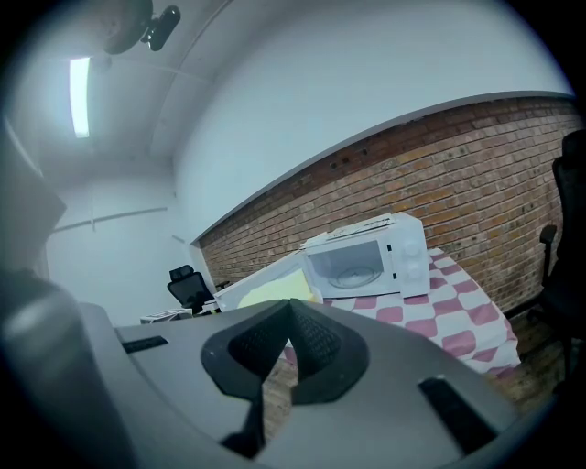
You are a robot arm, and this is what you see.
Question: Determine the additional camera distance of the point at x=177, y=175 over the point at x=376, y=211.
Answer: 46.1 inches.

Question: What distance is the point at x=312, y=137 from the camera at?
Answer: 25.9 inches.

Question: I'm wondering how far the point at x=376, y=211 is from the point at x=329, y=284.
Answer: 18.8 inches.

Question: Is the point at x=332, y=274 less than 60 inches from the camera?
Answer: Yes.

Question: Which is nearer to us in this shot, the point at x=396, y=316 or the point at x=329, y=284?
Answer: The point at x=396, y=316.

